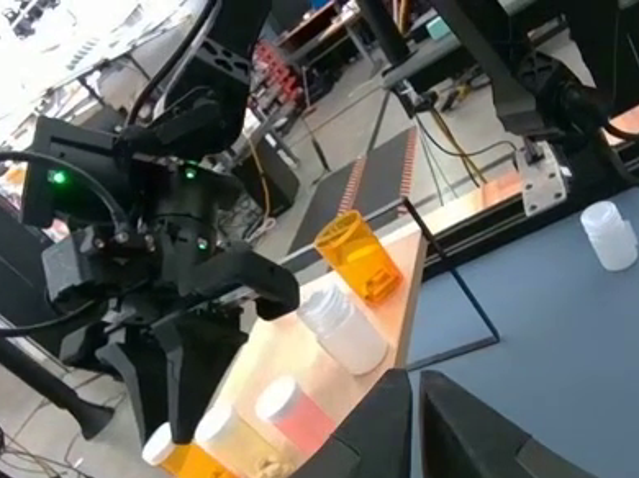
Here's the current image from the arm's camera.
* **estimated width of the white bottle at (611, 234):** 3.8 centimeters.
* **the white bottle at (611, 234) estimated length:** 6.6 centimeters.
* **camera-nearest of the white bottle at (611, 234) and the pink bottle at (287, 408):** The pink bottle.
